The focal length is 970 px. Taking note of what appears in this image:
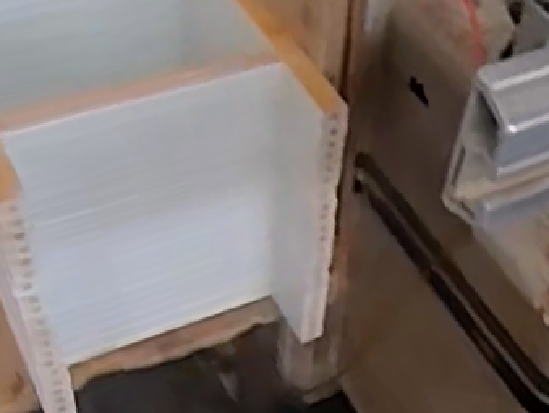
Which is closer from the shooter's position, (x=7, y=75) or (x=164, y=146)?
(x=164, y=146)

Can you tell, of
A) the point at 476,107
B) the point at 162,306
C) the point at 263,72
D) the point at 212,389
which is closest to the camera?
the point at 476,107

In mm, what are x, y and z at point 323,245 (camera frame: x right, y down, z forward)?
(47, 38, 927)

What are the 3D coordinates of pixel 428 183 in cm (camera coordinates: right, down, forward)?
(19.7, -2.9, 122.8)

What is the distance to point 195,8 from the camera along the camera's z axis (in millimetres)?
1050

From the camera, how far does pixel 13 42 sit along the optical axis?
1.027 meters

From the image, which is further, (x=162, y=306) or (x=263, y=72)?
(x=162, y=306)

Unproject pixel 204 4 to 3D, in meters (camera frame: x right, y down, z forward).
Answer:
(-0.073, -0.213, 1.047)

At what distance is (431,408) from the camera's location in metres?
1.290

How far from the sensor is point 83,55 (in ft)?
3.440

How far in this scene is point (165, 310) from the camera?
1021 mm

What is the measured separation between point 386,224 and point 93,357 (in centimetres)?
50.6

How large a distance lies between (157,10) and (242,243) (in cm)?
27.0

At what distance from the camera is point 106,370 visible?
101.8 cm

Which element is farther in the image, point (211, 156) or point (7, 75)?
point (7, 75)

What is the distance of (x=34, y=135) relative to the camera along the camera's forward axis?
0.790 meters

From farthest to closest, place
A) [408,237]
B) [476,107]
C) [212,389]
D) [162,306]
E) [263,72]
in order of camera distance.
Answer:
[212,389]
[408,237]
[162,306]
[263,72]
[476,107]

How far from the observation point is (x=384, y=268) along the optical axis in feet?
4.465

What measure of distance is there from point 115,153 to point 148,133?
32 mm

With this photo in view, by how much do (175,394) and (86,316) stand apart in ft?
2.592

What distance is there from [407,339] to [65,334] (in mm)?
513

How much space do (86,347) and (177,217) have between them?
203 mm

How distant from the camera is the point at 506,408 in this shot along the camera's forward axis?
1213 millimetres
